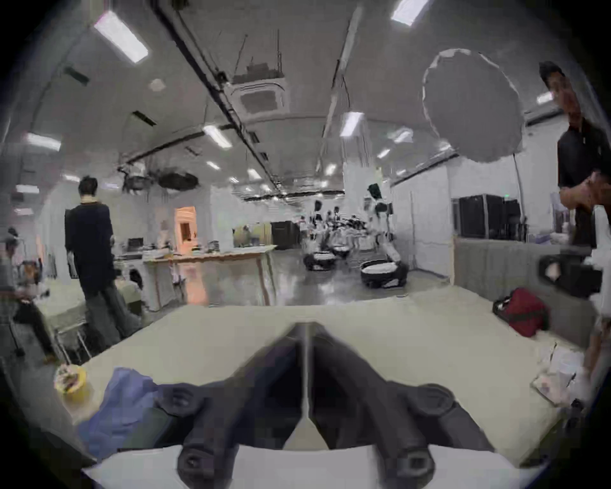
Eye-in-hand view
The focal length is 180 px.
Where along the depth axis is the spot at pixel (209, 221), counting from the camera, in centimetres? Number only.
639.4
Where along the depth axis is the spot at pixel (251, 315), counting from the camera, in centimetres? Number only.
99.6
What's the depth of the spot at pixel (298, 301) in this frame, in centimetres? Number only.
239.5
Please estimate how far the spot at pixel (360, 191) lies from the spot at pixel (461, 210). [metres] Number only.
3.294
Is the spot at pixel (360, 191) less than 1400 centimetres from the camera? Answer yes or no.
yes
